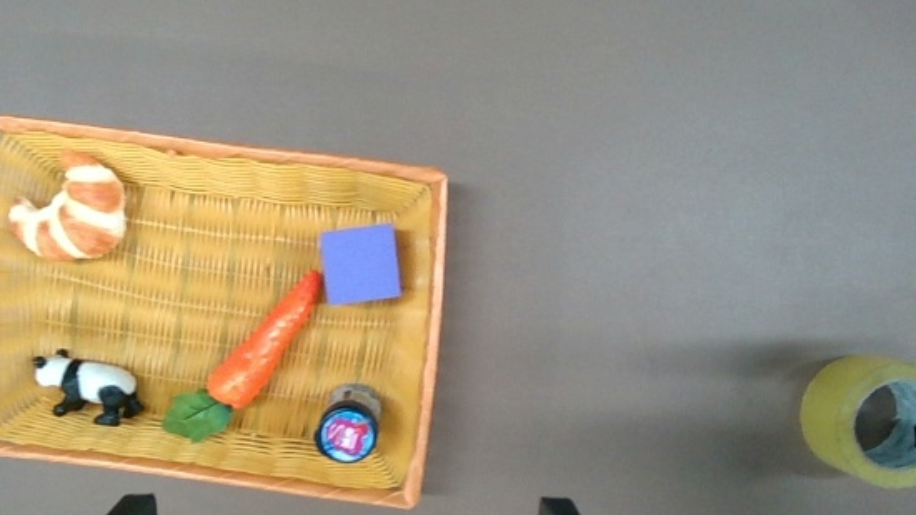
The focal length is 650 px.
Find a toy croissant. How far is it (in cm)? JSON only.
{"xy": [80, 225], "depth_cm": 54.0}
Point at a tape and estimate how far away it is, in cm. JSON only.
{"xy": [843, 385], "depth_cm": 55.2}
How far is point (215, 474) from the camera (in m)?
0.534
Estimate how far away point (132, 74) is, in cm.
58.9
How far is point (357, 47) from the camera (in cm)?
58.7
